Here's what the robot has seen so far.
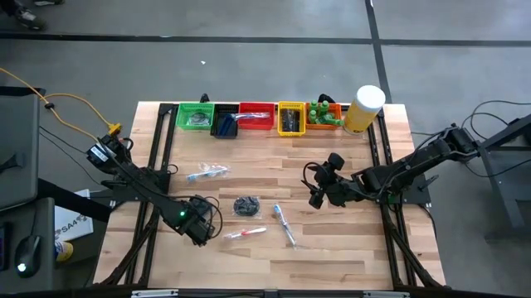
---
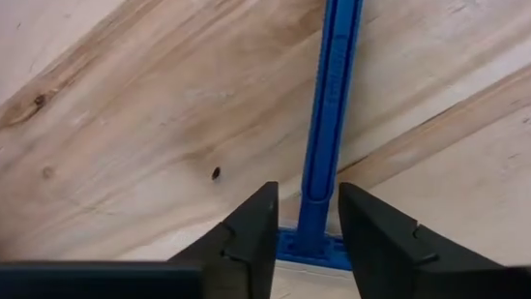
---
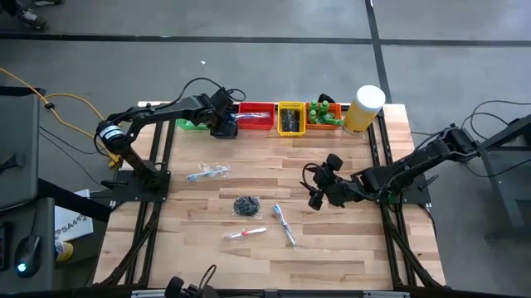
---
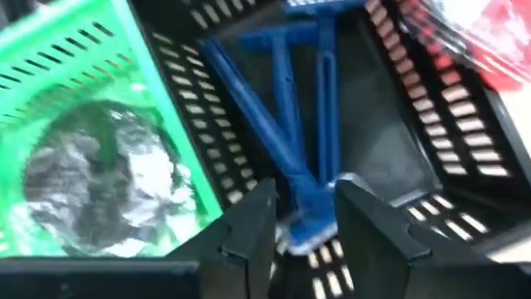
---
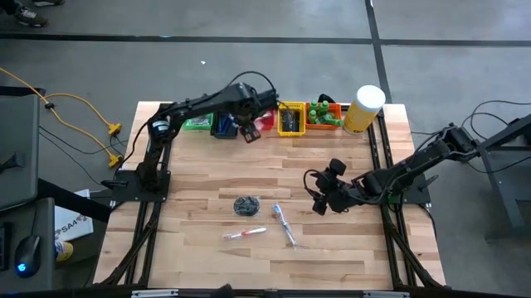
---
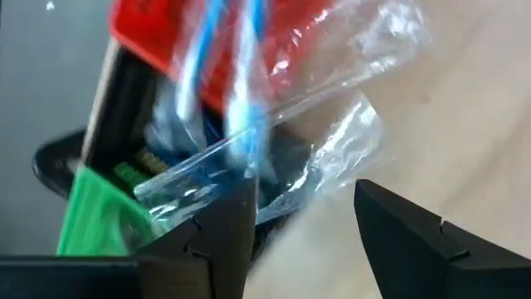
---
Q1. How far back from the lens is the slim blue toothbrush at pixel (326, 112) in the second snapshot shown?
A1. 9.3 cm

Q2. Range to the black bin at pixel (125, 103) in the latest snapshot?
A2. 24.0 cm

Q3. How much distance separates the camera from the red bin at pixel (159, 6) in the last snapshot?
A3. 20.0 cm

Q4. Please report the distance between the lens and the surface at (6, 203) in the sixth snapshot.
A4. 189.8 cm

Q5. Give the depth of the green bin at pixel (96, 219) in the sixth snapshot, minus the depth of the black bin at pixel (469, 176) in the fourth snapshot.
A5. 13.6 cm

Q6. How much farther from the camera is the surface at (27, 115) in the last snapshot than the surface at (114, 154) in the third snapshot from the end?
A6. 143.8 cm

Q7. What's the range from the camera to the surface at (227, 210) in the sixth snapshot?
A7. 8.1 cm

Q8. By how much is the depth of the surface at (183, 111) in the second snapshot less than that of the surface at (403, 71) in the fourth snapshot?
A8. 3.5 cm

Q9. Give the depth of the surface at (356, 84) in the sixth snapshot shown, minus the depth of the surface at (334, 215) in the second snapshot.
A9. 9.5 cm

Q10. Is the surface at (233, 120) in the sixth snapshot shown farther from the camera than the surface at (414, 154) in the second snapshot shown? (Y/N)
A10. Y

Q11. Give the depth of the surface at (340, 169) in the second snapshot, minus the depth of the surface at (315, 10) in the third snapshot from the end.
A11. -3.8 cm

